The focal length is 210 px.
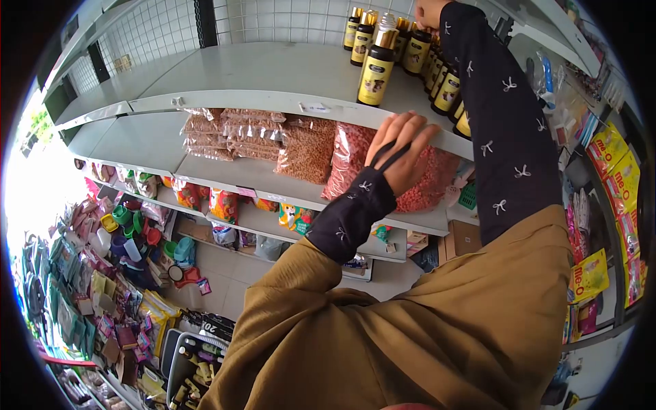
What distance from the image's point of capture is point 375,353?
0.192m

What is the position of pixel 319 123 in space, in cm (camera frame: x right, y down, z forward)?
(-2.9, -21.5, 48.8)

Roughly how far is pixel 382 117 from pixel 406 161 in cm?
7.3

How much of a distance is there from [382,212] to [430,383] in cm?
22.7

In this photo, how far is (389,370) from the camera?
0.527 ft

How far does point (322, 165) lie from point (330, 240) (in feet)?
0.972

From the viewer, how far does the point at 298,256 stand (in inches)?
11.59

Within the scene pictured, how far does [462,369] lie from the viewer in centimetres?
11.9

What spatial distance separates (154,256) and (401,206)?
142.5 centimetres

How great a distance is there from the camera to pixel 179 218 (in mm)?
1219

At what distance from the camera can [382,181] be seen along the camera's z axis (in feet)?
0.938

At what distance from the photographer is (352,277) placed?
1.285 meters

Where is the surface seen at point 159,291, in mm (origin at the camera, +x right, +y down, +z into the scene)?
(-1139, 528, 979)

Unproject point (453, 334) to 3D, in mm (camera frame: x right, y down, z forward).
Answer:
(133, 133, 171)

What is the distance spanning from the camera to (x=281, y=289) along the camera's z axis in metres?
0.272

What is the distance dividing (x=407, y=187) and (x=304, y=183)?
0.321m

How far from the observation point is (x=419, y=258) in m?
1.396
